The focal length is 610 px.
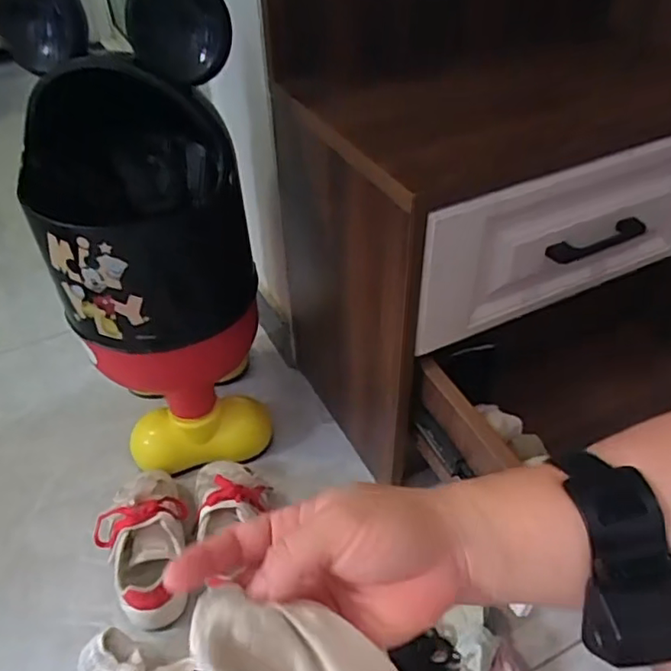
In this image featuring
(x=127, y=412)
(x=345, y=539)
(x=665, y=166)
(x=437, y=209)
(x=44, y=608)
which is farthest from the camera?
(x=127, y=412)

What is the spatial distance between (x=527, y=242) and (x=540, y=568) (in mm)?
400

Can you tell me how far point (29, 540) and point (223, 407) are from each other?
11.75 inches

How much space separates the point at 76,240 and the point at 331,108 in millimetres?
280

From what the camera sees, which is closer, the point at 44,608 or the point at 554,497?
the point at 554,497

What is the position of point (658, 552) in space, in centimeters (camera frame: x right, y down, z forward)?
(14.9, 10.0, 27.4)

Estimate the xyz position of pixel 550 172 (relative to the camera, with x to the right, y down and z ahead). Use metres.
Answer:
(0.196, -0.147, 0.568)

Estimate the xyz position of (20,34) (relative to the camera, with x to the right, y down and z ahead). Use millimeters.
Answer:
(-308, -292, 623)

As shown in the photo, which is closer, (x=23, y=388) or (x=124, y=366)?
(x=124, y=366)

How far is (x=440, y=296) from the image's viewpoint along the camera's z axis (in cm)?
60.5

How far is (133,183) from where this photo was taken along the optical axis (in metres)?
0.788

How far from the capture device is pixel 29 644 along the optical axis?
2.204 feet

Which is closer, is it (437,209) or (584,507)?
(584,507)

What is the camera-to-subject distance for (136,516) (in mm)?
696

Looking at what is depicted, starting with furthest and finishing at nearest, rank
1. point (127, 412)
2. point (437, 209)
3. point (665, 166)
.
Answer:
point (127, 412) > point (665, 166) > point (437, 209)

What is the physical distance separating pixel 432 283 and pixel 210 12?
1.041 feet

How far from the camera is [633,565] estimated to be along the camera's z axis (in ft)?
0.896

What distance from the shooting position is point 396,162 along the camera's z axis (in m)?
0.585

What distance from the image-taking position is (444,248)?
1.848ft

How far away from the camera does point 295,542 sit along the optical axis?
0.886 feet

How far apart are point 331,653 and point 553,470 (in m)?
0.143

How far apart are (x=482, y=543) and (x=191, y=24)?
51.4cm

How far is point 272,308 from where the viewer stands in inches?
40.43
